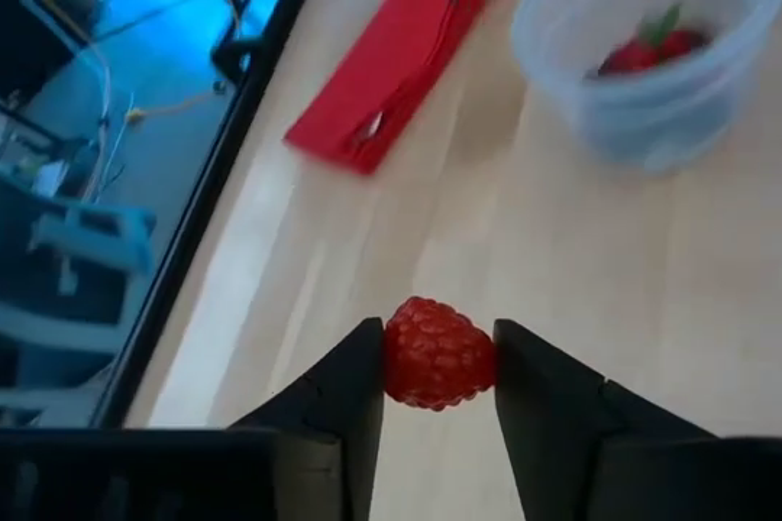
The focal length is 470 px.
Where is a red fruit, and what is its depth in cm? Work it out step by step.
Pixel: (439, 352)
Edge pixels: (439, 303), (439, 410)
Size in pixels = 410 - 303 = 107 px
Physical size ≈ 2.3 cm
Depth = focal length · physical size / size in pixels = 470 · 2.3 / 107 = 10.1 cm
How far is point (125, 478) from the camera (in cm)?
3.5
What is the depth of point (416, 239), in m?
0.312
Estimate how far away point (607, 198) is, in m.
0.256
